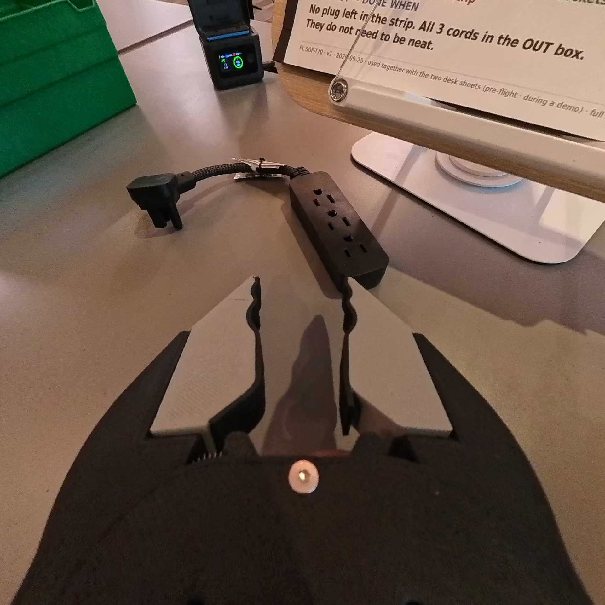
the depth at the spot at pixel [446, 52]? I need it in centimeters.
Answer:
The camera is 13.9 centimeters from the spot at pixel [446, 52].
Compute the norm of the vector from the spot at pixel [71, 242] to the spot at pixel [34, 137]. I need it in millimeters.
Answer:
Close to 170 millimeters.
